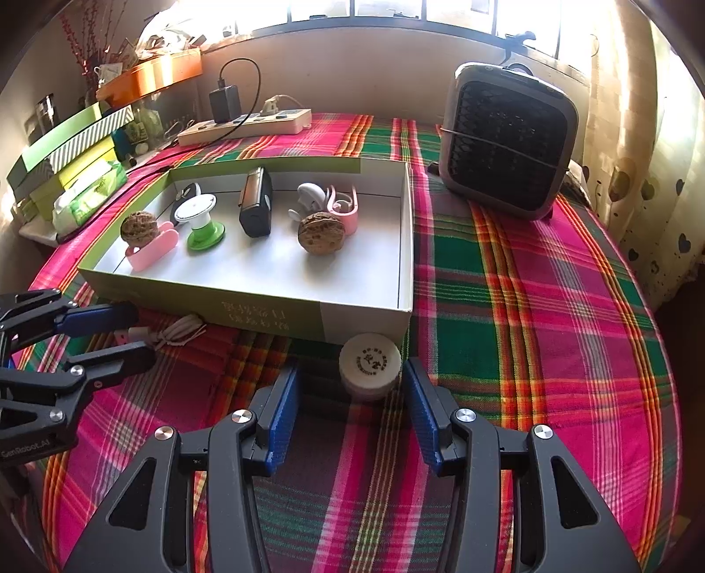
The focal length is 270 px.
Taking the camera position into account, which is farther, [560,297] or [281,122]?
[281,122]

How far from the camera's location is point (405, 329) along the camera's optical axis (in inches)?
4.52

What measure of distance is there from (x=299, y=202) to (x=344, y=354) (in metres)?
0.131

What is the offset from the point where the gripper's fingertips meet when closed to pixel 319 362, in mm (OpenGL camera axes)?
(-16, 4, -1)

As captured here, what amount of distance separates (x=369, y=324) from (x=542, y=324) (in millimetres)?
118

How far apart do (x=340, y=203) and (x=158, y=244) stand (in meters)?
0.146

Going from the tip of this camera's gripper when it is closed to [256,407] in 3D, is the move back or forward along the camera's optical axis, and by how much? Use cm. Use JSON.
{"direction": "back", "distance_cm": 4.7}

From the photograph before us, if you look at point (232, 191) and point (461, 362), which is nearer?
point (461, 362)

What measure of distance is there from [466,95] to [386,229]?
0.439ft

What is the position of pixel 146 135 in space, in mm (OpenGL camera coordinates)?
(-450, 354, -394)

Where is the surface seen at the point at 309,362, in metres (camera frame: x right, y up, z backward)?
(-0.020, -0.033, -0.130)

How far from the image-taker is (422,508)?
0.086 metres

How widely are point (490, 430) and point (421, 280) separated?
0.110 meters

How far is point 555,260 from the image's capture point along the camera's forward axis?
0.591ft

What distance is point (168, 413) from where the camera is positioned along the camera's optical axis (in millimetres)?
108

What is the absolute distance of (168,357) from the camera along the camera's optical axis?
0.422 ft

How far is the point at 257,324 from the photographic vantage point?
0.430 ft

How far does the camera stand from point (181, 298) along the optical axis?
124mm

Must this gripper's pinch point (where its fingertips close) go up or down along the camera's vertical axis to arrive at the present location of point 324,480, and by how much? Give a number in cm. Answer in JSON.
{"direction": "down", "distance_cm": 4.1}

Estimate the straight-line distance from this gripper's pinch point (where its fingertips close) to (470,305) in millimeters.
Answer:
81

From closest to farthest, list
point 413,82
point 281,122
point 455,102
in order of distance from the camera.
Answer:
point 455,102 < point 281,122 < point 413,82

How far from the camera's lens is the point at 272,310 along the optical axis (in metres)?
0.118

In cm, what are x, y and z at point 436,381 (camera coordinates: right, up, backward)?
(4.2, -4.2, -12.4)

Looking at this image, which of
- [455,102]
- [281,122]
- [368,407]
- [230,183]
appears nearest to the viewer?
[368,407]

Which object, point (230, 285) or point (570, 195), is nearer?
point (230, 285)

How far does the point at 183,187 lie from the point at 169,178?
20mm

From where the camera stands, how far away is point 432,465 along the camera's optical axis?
0.068 meters
